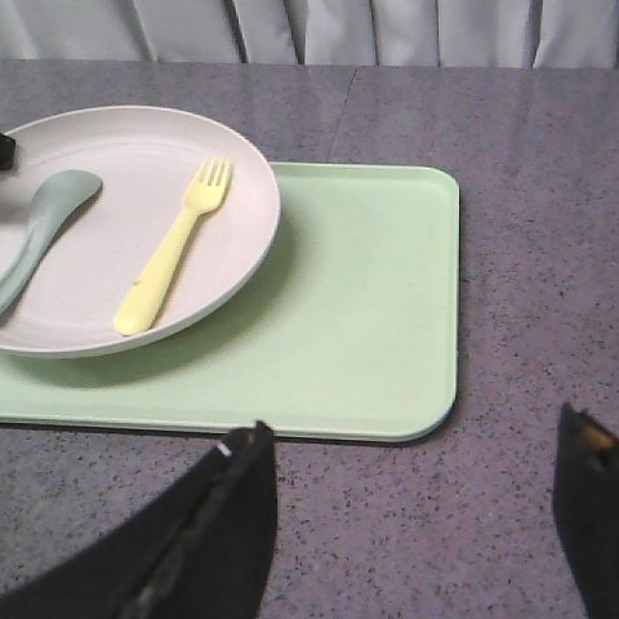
[request] Measured horizontally, which side edge of the photo is a shorter distance from the fork @ (138, 310): left or right?
[reply] left
[request] Turn the image a quarter turn counterclockwise. Which of the fork @ (138, 310) or the grey-green spoon @ (66, 190) would then be further right?
[reply] the fork
